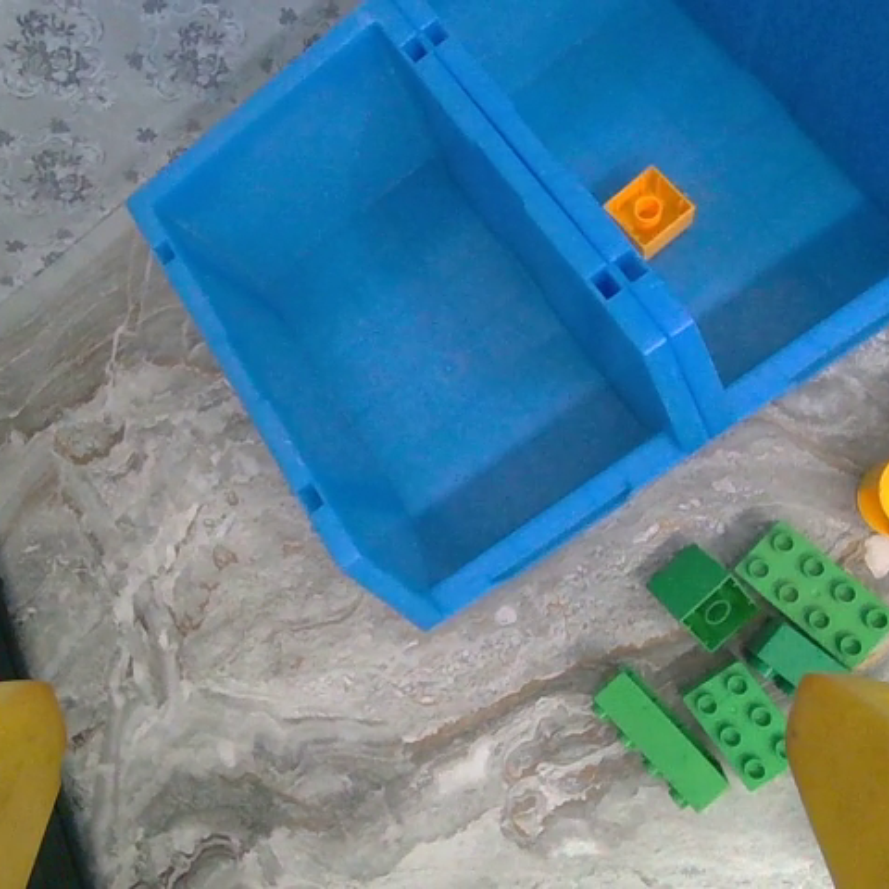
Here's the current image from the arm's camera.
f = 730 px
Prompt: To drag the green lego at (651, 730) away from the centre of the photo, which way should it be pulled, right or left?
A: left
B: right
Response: B

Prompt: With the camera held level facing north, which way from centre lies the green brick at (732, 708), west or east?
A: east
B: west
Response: A

